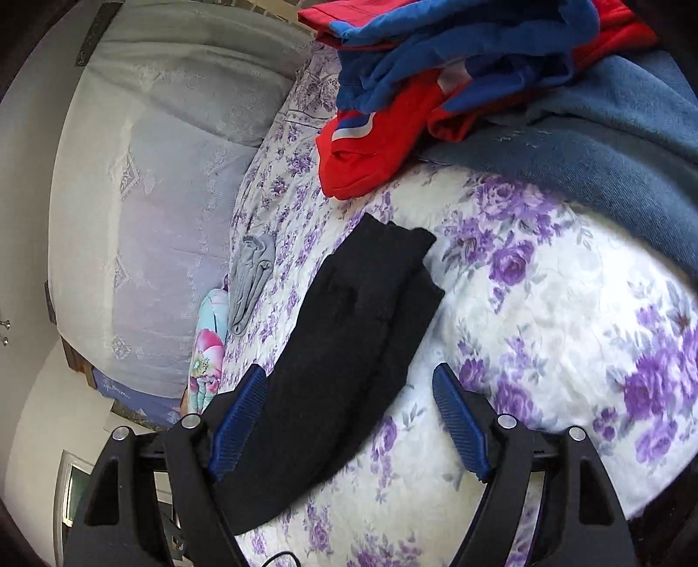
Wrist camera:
Given the spot at pixel (x=443, y=416) and the spot at pixel (x=295, y=190), return the one farther from the camera.
the spot at pixel (x=295, y=190)

What's the z-distance of the spot at pixel (x=153, y=394) from the camera?
1239 mm

Distance of the spot at pixel (x=295, y=190) relative to the spot at pixel (x=443, y=416)?
633 mm

Estimate the real-world distance between the spot at pixel (x=318, y=113) and the spot at pixel (x=556, y=304).
706 mm

The spot at pixel (x=481, y=388) is less than 200 mm from camera, true?
yes

